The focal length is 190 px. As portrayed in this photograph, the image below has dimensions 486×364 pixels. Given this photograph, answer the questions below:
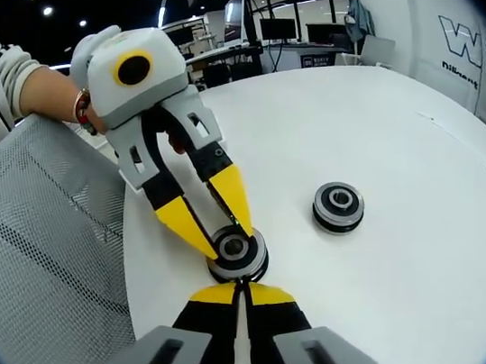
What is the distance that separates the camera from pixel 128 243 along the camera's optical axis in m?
0.158

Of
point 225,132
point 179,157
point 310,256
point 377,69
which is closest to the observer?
point 310,256

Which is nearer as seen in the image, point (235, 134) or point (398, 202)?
point (398, 202)

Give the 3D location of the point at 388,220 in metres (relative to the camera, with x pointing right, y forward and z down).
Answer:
(0.127, 0.128, 0.031)

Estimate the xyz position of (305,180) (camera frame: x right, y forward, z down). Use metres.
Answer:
(0.061, 0.181, -0.002)

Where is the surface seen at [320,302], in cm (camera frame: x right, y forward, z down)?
(5.1, 9.8, 7.7)

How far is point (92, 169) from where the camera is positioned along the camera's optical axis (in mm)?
208

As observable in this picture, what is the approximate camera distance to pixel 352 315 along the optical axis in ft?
0.280

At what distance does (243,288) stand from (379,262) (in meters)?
0.101

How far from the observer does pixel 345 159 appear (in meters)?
0.194

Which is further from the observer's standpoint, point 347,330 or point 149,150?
point 149,150

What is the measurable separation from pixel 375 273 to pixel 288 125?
223 millimetres

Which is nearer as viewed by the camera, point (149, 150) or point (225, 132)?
point (149, 150)

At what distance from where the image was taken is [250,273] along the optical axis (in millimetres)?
109

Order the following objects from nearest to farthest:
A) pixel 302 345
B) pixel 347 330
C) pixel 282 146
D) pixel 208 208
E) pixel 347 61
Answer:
pixel 302 345 → pixel 347 330 → pixel 208 208 → pixel 282 146 → pixel 347 61

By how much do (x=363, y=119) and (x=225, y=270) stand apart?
11.88 inches

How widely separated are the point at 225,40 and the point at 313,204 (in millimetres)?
890

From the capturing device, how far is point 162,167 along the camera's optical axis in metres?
0.129

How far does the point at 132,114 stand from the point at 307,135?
0.207m

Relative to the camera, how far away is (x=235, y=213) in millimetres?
121

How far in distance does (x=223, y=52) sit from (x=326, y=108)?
45.0 centimetres

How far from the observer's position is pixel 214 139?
0.132 meters

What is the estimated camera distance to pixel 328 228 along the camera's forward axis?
133 mm
